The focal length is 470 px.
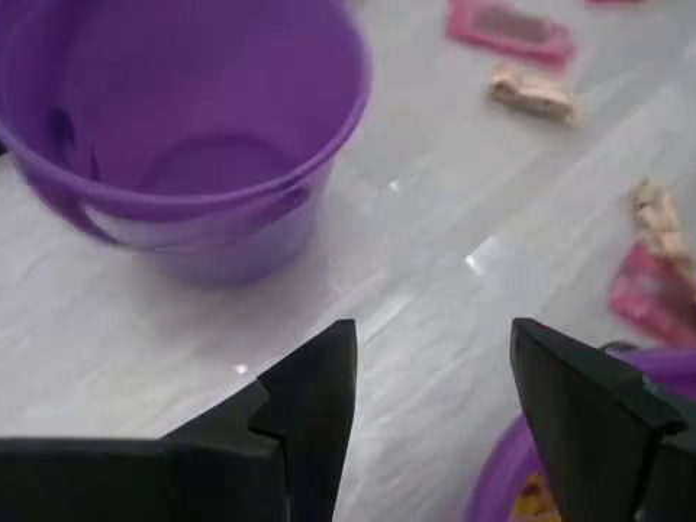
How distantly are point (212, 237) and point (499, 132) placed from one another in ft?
0.817

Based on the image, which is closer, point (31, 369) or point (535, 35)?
point (31, 369)

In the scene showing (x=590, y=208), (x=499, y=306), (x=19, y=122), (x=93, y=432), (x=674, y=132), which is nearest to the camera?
(x=19, y=122)

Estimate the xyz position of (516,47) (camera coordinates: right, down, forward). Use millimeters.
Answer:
(142, -180, 383)

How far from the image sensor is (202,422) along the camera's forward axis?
0.210 feet

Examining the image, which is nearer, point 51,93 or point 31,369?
point 51,93

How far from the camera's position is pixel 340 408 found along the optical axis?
0.088 m

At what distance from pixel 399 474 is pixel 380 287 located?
0.104m

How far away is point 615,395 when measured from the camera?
6.4 centimetres

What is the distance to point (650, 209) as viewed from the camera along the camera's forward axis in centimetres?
31.8

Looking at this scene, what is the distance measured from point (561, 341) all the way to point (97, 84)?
0.247 metres

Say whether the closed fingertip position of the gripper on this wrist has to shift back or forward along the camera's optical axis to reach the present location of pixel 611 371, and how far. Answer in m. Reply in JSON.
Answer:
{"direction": "back", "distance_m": 0.036}

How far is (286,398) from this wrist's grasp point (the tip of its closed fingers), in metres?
0.048

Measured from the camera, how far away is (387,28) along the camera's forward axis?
37.7 centimetres

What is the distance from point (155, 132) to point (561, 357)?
0.271 m

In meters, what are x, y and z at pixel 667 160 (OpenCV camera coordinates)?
(0.257, -0.081, 0.354)

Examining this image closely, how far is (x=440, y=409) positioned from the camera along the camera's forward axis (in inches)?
10.02

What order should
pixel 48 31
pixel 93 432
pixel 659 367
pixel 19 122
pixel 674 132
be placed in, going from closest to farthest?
1. pixel 659 367
2. pixel 19 122
3. pixel 48 31
4. pixel 93 432
5. pixel 674 132

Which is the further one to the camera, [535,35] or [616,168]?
[535,35]

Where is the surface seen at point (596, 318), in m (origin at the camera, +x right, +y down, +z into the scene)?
(0.160, 0.037, 0.288)

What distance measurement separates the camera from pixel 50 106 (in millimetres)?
217

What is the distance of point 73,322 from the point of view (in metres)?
0.256

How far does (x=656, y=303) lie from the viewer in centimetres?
29.4

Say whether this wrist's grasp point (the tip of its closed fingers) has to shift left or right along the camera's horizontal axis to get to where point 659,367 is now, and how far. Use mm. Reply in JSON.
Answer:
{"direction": "right", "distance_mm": 76}

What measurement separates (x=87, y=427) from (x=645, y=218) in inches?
14.35

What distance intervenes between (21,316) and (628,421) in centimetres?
28.3

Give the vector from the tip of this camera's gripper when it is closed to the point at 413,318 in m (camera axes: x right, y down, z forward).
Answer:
(0.019, 0.014, 0.168)
